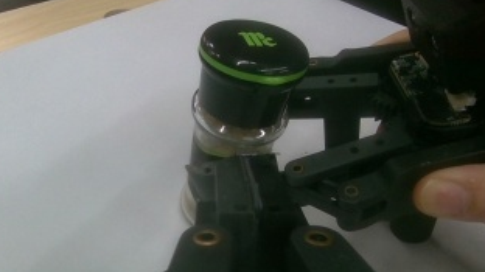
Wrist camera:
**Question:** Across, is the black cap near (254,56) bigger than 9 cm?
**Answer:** Nope.

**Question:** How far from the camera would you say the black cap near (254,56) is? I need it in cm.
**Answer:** I'd say 11.5 cm.

